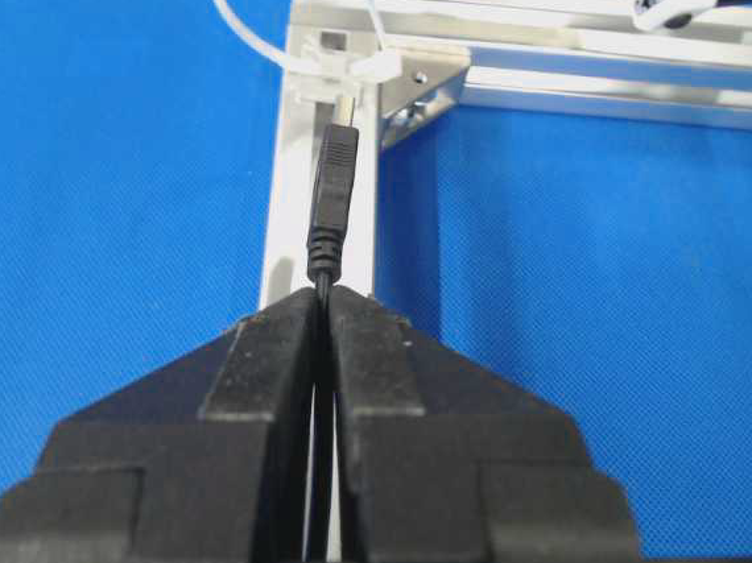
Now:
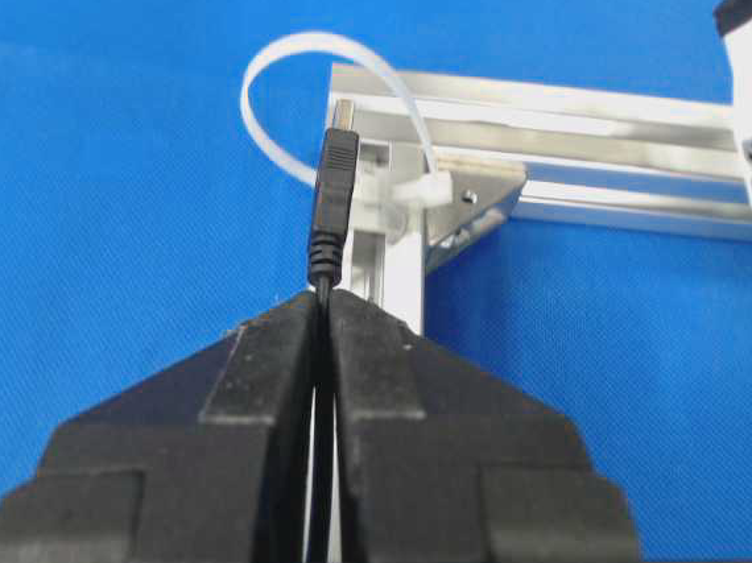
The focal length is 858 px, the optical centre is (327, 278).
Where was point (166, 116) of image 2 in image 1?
[147, 23]
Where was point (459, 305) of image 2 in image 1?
[414, 179]
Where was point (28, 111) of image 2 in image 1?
[19, 20]
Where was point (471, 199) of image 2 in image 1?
[421, 80]
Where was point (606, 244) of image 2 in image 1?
[546, 127]
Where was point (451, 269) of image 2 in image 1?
[407, 149]
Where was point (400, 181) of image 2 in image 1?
[356, 60]
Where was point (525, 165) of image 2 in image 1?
[469, 50]
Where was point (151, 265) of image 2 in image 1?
[135, 149]
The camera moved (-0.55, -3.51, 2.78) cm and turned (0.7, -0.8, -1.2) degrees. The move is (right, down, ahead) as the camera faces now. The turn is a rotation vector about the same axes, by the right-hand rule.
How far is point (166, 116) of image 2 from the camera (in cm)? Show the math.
Same point in image 1: (147, 23)
Lens distortion: small
Corrected for the turn = (147, 23) rotated by (-0.7, 0.8, 1.2) degrees = (165, 31)
Disparity in y = 31 − 116 = -85 px
Pixels from centre = 31 − 278 = -247 px
Depth = (focal length × move down − pixels from centre × move ahead) ÷ disparity = (858 × (-3.51) − (-247) × 2.78) ÷ (-85) = (-3011.58 − (-686.66)) ÷ (-85) = -2324.92 ÷ (-85) = 27.4 cm
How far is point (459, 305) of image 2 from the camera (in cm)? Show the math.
Same point in image 1: (414, 179)
Lens distortion: small
Corrected for the turn = (414, 179) rotated by (-0.7, 0.8, 1.2) degrees = (428, 191)
Disparity in y = 191 − 305 = -114 px
Pixels from centre = 191 − 278 = -87 px
Depth = (focal length × move down − pixels from centre × move ahead) ÷ disparity = (858 × (-3.51) − (-87) × 2.78) ÷ (-114) = (-3011.58 − (-241.86)) ÷ (-114) = -2769.72 ÷ (-114) = 24.3 cm
